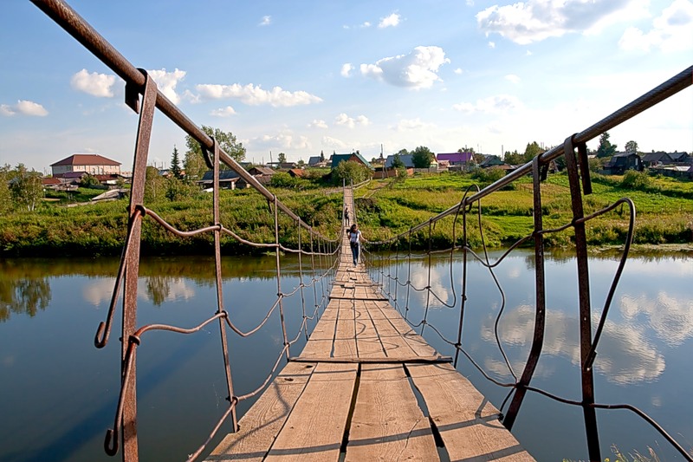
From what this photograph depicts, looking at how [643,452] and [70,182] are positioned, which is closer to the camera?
[643,452]

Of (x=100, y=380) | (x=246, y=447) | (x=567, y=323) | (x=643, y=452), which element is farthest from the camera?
(x=567, y=323)

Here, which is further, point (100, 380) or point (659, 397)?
point (100, 380)

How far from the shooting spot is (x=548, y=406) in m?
5.24

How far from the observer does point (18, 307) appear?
395 inches

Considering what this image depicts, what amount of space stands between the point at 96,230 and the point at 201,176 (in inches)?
738

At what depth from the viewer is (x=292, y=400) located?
170cm

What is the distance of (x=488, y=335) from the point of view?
7336mm

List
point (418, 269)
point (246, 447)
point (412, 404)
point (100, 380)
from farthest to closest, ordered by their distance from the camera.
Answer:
point (418, 269)
point (100, 380)
point (412, 404)
point (246, 447)

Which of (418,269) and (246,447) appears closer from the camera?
(246,447)

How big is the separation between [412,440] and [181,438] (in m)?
4.28

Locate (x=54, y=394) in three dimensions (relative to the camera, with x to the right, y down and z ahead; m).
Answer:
(-3.54, 1.98, 6.03)

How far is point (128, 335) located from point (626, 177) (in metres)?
26.9

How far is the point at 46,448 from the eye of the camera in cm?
499

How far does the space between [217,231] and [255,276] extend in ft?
37.1

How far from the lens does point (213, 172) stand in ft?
4.85

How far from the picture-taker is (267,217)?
60.1ft

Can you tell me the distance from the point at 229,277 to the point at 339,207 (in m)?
7.67

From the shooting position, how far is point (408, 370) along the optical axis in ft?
6.86

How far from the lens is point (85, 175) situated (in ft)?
139

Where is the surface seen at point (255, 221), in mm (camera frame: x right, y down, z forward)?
(-3300, -344, 17984)

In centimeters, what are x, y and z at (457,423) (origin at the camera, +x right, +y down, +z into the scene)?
(33, 57, 146)

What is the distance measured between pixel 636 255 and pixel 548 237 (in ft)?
8.18
